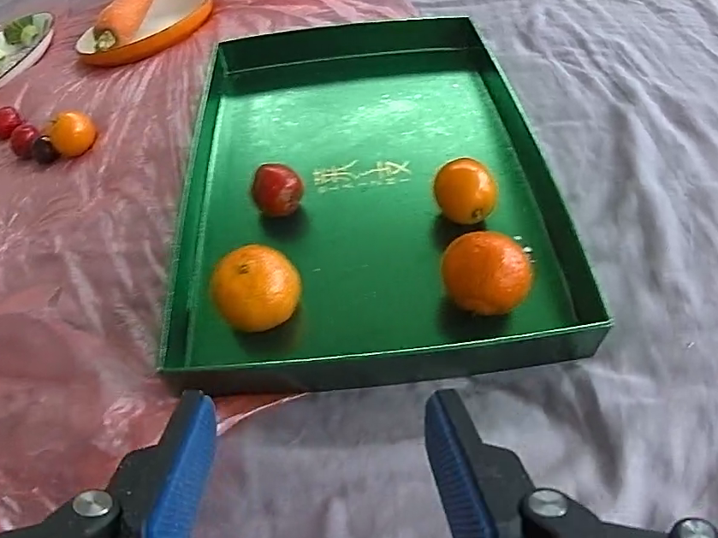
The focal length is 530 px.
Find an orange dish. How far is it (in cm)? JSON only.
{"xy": [180, 10], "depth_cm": 55.9}
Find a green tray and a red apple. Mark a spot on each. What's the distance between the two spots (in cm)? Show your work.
Green tray: pixel (360, 107), depth ≈ 38.6 cm
Red apple: pixel (275, 192), depth ≈ 31.2 cm
Difference across the image ≈ 9.5 cm
Depth difference = 38.6 - 31.2 = 7.4 cm
Total distance = sqrt(difference across the image^2 + depth difference^2) = sqrt(9.5^2 + 7.4^2) = 12.0 cm
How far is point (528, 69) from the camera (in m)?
0.391
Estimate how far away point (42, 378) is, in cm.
28.1
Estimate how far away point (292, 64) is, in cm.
43.2
